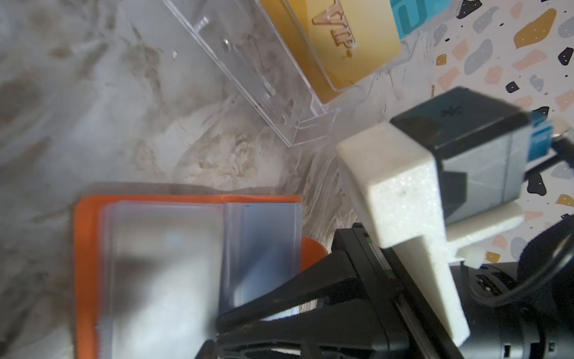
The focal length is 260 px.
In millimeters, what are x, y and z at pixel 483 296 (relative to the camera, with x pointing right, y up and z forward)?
(101, -57, 139)

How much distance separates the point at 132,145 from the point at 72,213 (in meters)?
0.036

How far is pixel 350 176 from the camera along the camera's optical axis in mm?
93

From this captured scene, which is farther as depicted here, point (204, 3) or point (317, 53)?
point (317, 53)

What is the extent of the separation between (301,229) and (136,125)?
14.9cm

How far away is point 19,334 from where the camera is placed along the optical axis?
0.253 feet

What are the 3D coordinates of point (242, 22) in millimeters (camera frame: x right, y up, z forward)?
(-29, 89, 167)

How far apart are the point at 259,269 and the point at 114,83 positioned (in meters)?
0.124

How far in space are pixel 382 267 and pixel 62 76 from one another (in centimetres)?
16.5

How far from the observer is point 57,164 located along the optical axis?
0.295 ft

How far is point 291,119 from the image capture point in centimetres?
20.8

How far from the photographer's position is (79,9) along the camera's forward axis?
99 millimetres

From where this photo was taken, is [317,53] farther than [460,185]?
Yes

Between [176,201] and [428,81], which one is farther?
[428,81]

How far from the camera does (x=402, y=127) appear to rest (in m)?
0.091

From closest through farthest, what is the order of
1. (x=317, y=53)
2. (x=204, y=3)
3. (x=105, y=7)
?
(x=105, y=7) → (x=204, y=3) → (x=317, y=53)

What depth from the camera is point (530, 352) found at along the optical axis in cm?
13.3

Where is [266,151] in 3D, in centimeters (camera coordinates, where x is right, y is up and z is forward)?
(-1.6, 1.7, 18.4)

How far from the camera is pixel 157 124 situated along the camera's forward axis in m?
0.122

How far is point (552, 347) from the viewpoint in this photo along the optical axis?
13.2 centimetres

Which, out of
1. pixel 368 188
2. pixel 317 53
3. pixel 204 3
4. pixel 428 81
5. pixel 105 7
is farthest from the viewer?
pixel 428 81

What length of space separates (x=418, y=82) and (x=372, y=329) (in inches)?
19.67

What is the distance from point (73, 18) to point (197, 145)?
0.067 metres
